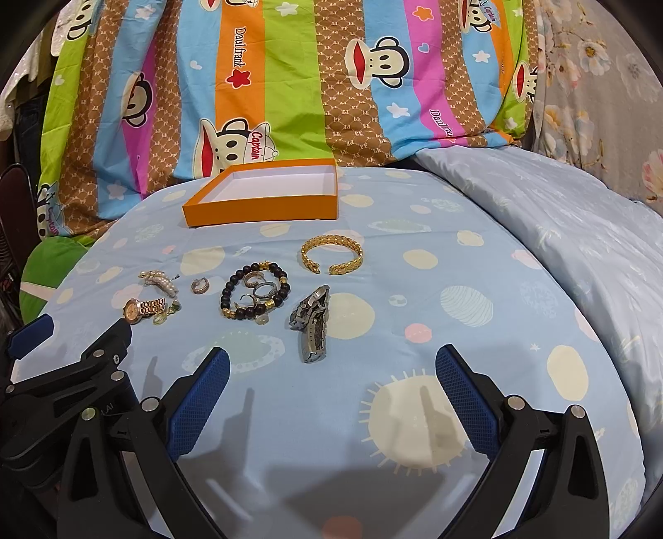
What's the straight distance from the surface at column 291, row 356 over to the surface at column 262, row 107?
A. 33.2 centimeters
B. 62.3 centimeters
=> B.
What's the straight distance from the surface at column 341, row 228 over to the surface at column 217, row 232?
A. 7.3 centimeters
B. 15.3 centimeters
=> B.
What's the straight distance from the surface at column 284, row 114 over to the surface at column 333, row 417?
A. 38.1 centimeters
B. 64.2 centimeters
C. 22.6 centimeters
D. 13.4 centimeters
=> B.
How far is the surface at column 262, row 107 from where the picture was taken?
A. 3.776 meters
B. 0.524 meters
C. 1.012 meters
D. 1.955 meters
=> B.
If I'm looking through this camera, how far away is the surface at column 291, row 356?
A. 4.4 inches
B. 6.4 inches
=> B.
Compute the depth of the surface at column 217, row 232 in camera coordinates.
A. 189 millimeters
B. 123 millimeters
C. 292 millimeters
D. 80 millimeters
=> C.
